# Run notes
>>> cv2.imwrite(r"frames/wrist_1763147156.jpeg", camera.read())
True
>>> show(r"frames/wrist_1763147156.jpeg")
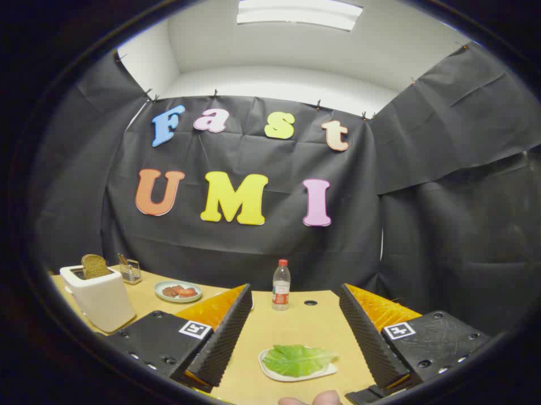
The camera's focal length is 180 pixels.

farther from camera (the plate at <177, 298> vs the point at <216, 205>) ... The point at <216, 205>
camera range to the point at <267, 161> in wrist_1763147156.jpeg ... 1055 millimeters
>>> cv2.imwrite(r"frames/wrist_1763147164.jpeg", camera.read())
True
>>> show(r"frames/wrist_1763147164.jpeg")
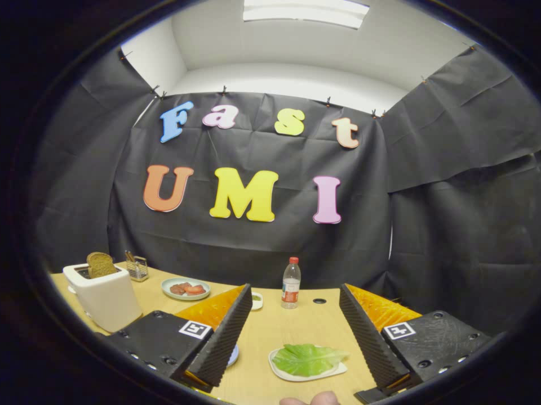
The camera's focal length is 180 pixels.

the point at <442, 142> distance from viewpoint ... 497 millimeters
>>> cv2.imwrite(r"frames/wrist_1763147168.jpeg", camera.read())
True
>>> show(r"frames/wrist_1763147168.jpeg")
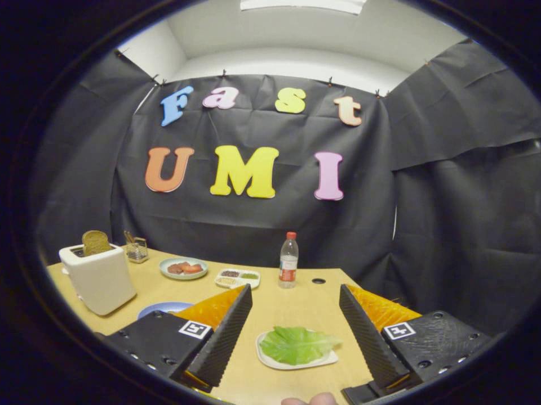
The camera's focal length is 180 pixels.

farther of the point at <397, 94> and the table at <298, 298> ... The point at <397, 94>
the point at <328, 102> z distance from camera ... 980 millimeters
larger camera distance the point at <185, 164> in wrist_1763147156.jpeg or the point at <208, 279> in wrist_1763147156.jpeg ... The point at <185, 164> in wrist_1763147156.jpeg
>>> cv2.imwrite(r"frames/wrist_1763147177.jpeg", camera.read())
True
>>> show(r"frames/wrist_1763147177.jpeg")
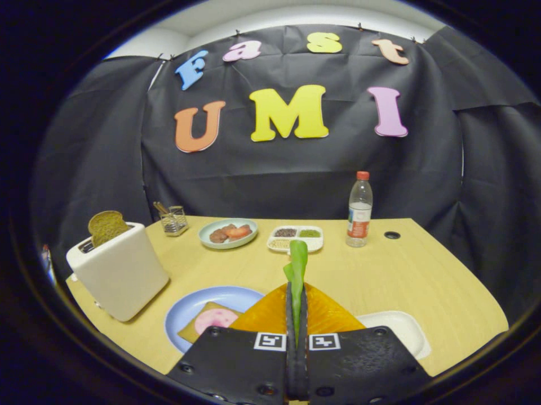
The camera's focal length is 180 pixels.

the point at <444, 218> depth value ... 611 millimeters
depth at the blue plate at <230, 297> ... 295 millimeters
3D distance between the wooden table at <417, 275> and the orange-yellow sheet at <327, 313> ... 375 millimeters
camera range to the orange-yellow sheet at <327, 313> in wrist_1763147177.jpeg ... 87 millimeters
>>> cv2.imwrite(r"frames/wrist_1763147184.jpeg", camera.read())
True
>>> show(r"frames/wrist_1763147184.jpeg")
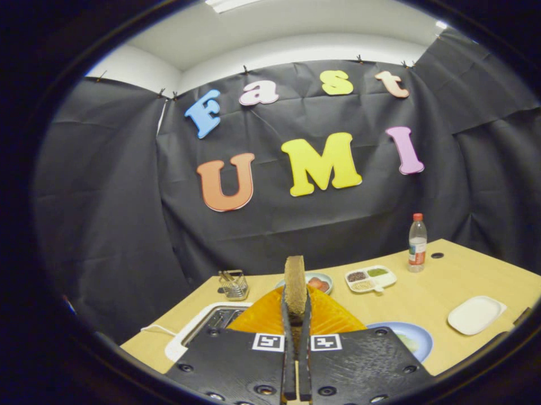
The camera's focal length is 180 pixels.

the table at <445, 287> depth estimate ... 271 millimeters
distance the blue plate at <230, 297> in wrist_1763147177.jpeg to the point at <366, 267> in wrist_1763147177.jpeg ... 318 millimeters
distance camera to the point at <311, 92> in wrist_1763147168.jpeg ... 991 millimeters
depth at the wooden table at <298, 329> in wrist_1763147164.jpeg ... 413 millimeters
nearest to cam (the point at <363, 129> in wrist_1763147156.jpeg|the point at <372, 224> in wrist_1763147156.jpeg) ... The point at <372, 224> in wrist_1763147156.jpeg
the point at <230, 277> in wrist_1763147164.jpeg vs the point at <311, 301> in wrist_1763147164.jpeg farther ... The point at <230, 277> in wrist_1763147164.jpeg
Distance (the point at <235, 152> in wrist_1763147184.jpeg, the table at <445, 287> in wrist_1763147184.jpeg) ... 1116 millimeters
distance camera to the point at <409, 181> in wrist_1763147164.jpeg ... 759 millimeters
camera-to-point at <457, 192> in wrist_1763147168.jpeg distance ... 414 millimeters
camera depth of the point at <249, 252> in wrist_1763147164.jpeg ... 922 millimeters
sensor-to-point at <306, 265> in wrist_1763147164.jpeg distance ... 930 millimeters
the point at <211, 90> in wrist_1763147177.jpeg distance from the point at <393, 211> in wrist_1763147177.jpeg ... 1217 millimeters
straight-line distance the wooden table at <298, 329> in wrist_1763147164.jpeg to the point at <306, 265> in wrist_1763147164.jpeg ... 533 millimeters
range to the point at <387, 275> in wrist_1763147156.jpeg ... 787 millimeters
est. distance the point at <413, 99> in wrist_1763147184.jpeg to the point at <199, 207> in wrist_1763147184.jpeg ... 1464 millimeters
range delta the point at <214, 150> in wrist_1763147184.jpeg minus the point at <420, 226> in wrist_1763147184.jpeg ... 515 millimeters
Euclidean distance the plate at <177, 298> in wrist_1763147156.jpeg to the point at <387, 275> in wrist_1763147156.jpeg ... 1049 millimeters
